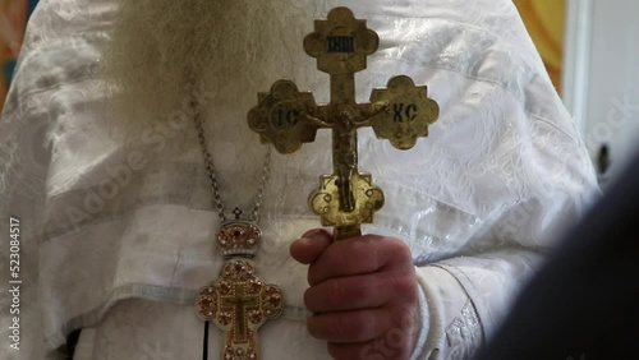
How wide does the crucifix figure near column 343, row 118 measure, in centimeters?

17.7

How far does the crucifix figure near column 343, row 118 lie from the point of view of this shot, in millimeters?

1352

